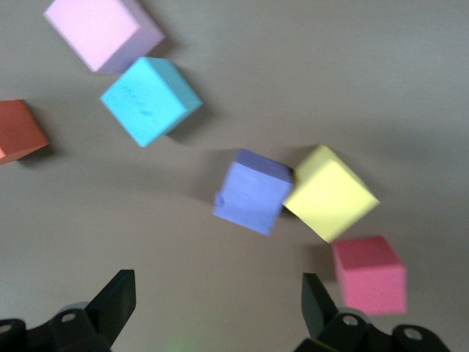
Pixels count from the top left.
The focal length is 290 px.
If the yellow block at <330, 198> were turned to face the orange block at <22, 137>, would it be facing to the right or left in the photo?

left

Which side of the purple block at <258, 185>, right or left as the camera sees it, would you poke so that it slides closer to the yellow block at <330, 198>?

left

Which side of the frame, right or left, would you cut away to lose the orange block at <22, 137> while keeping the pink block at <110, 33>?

left

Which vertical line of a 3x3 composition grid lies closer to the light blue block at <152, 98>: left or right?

left

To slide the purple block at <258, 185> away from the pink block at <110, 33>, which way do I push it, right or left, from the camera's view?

right

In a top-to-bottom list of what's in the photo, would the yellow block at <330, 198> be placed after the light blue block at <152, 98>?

yes

